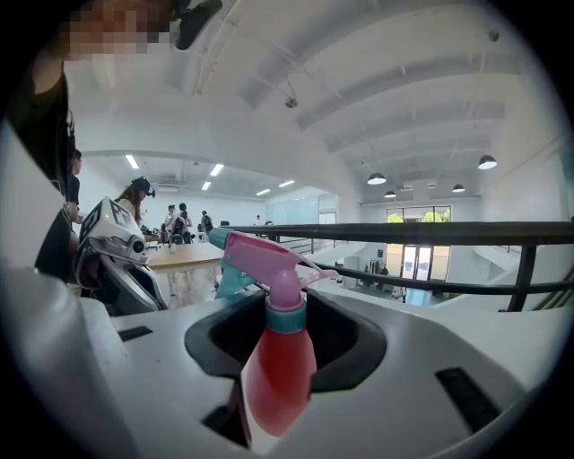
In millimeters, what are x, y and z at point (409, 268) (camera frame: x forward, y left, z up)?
(5407, -6212, -2123)

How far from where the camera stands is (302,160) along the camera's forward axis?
380.7 cm

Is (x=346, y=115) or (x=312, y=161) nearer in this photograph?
(x=346, y=115)

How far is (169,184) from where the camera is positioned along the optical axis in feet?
17.726

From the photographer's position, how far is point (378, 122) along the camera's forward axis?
283.8 cm

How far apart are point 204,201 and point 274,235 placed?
277.39 inches

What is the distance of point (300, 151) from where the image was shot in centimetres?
370.6

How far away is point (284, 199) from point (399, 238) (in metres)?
6.486

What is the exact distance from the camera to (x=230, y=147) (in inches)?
98.02

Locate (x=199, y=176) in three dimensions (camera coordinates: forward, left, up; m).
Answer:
(5.701, 4.297, 2.481)

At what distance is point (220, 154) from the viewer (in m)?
2.400

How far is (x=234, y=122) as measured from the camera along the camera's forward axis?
2386 mm

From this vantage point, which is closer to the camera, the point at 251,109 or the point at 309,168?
the point at 251,109

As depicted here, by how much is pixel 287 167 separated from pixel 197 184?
5.555 meters

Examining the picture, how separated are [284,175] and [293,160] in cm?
52.6

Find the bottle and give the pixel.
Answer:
(276, 371)

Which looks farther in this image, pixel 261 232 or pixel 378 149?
pixel 378 149

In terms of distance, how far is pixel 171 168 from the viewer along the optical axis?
4655 millimetres
